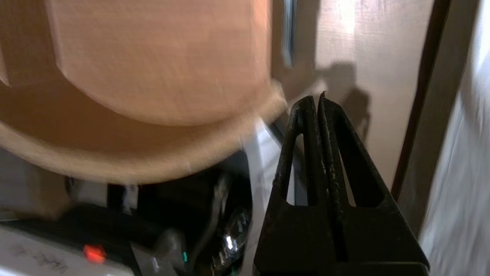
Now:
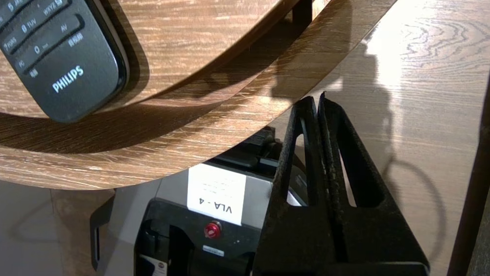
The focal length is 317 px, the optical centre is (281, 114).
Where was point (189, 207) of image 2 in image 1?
hidden
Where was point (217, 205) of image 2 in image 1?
hidden
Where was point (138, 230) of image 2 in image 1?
hidden
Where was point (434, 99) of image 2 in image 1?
[382, 50]
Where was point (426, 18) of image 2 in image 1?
out of view
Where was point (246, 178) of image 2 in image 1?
hidden
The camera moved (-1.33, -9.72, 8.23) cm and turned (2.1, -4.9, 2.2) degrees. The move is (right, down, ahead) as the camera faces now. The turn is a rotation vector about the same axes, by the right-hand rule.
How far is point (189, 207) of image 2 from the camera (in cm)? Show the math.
Match in image 1: hidden, so can't triangulate
Depth ≈ 60.3 cm
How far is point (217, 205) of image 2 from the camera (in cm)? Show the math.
Match in image 1: hidden, so can't triangulate
Depth ≈ 58.4 cm
